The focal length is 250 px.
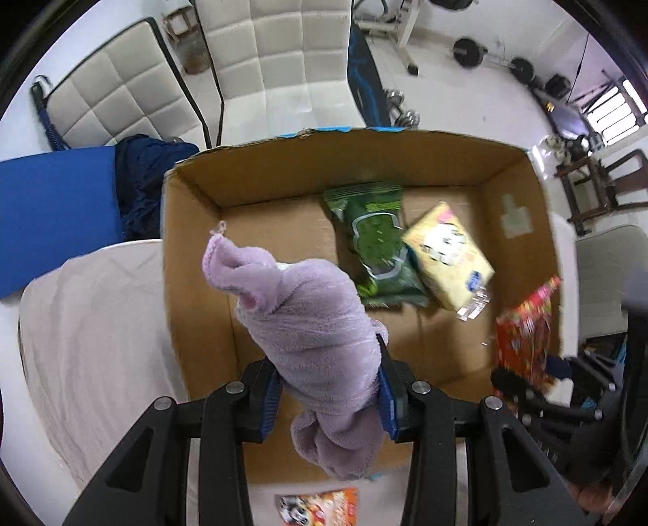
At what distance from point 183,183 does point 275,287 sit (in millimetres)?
153

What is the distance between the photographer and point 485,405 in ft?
0.209

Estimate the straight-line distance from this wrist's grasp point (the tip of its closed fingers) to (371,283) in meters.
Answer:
0.103

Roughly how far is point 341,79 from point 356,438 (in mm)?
820

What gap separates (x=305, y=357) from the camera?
0.085 meters

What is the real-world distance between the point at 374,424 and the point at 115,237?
2.151 feet

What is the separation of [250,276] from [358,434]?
3.05 inches

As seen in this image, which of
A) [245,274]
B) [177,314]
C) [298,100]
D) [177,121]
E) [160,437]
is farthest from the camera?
[298,100]

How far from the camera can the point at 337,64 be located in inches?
20.49

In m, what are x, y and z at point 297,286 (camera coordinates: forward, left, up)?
(0.084, 0.010, -0.004)

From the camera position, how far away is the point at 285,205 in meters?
0.255

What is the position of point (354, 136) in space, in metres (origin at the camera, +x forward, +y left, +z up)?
(0.163, -0.021, 0.102)

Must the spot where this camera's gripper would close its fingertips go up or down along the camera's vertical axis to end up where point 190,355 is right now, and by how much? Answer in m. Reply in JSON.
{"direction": "down", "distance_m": 0.022}

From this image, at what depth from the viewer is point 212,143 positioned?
1.914ft

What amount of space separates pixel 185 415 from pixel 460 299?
0.761ft

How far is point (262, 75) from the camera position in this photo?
1.674 ft

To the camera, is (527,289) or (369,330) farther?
(527,289)

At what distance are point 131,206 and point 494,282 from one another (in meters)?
0.744

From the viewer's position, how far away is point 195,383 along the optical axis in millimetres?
146

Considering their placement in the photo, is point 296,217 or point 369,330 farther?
point 296,217

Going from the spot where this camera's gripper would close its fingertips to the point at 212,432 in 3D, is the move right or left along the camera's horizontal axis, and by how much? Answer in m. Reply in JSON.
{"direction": "left", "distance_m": 0.032}

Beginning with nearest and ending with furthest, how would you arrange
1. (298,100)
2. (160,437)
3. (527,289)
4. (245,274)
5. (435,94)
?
1. (160,437)
2. (245,274)
3. (527,289)
4. (298,100)
5. (435,94)

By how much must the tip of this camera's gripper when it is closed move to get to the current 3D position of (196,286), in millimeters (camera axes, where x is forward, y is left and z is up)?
(48, 103, 25)

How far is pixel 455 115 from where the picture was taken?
106.3 centimetres

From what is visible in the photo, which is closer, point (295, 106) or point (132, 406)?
point (132, 406)

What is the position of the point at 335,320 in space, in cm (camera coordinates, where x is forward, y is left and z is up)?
(8.5, -0.3, -1.6)

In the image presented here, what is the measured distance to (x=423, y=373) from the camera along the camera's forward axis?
257mm
